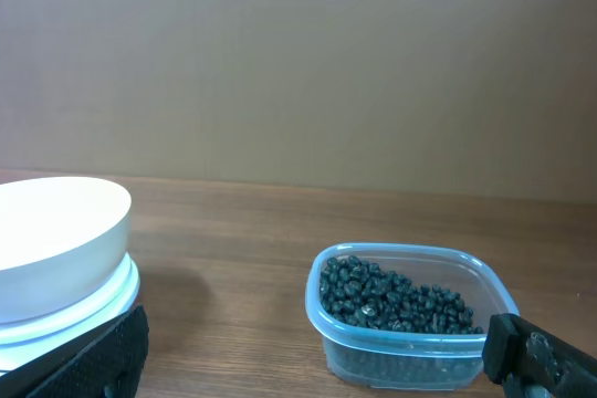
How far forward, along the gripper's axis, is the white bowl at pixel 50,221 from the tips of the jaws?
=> 9.9 in.
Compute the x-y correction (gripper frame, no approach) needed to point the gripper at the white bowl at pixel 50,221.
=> Left: 11.2 in / down: 4.1 in.
